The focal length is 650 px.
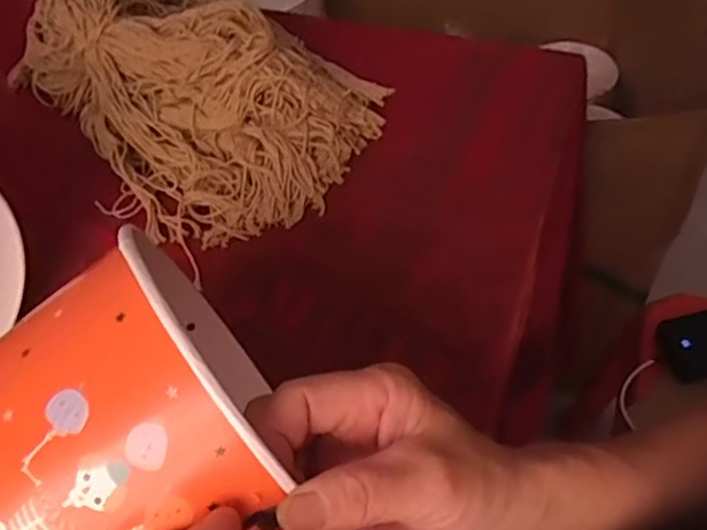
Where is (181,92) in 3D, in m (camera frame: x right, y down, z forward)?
(-0.131, -0.132, 0.515)

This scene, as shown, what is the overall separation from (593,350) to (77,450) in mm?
948

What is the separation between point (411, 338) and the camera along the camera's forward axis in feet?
1.28

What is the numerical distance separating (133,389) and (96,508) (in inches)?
1.64

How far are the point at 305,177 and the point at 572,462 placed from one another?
0.915 ft

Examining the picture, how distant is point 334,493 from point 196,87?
376 mm

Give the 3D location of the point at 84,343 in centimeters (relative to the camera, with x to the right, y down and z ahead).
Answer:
(-9.6, 2.8, 24.0)

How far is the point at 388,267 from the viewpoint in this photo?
0.43 m

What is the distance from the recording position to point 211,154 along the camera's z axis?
1.673ft

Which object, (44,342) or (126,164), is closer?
(44,342)

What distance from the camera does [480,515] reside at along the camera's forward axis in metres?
0.25

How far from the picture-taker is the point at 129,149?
526mm

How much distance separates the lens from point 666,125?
67.8 centimetres

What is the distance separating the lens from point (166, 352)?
229mm

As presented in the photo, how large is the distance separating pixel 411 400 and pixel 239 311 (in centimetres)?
19.4

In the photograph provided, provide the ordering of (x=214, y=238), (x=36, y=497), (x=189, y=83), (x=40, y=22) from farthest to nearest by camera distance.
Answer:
(x=40, y=22)
(x=189, y=83)
(x=214, y=238)
(x=36, y=497)

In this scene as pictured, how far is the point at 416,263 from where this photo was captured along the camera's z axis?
1.431 ft

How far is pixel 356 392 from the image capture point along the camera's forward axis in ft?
0.85

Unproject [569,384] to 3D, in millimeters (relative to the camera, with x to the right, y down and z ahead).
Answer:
(374, 207, 1099)

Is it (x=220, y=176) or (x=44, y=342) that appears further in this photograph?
(x=220, y=176)

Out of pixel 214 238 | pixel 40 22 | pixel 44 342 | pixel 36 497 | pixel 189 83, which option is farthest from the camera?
pixel 40 22

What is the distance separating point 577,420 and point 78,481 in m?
1.08

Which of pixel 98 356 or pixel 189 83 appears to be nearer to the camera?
pixel 98 356
